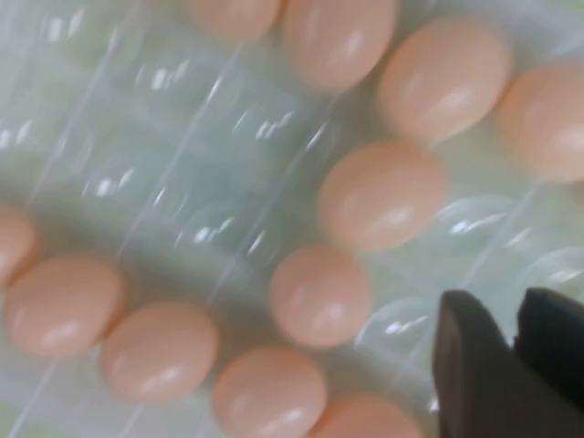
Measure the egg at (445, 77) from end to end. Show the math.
True size ≈ 5.5 cm
Opposite edges: (395, 129), (493, 30)
Apparent size = √((493 - 395)² + (129 - 30)²) = 139 px
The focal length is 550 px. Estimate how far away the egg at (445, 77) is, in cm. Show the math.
Distance = focal length × true size / apparent size = 550 × 5.5 / 139 = 21.8 cm
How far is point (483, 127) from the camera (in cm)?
24.3
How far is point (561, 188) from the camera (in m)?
0.245
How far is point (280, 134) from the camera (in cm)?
25.3
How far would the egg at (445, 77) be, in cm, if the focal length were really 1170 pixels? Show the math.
Distance = focal length × true size / apparent size = 1170 × 5.5 / 139 = 46.3 cm
